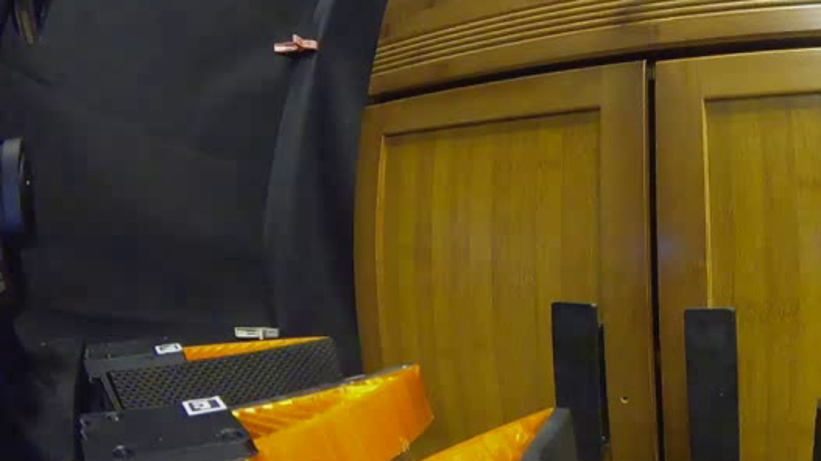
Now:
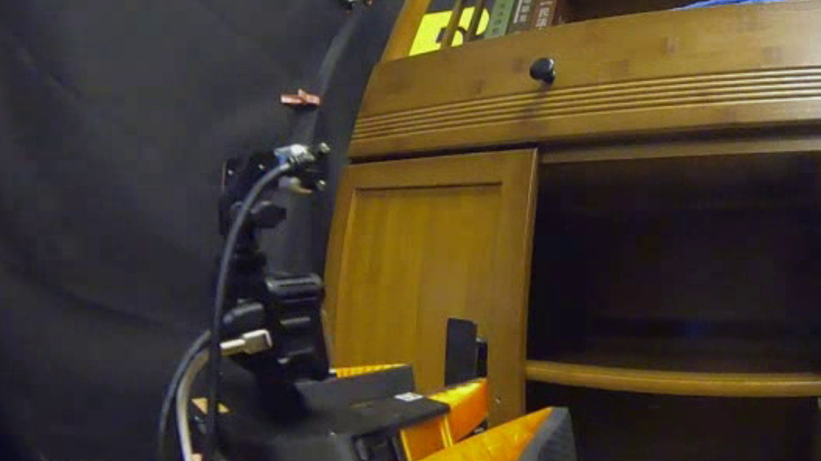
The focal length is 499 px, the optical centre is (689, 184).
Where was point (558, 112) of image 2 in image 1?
[670, 13]
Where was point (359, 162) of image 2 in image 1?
[385, 100]
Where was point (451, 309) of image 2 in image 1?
[541, 270]
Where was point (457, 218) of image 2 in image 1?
[538, 159]
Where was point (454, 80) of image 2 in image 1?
out of view
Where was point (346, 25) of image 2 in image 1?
out of view
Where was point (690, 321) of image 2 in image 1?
hidden
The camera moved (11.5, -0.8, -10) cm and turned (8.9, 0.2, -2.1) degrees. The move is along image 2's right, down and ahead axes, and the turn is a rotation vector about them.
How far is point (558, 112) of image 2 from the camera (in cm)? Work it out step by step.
In image 1: (670, 13)
Lens distortion: too large to triangulate
Estimated depth ≈ 45.7 cm
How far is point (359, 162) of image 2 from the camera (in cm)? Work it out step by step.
In image 1: (385, 100)
Lens distortion: too large to triangulate
Estimated depth ≈ 50.4 cm
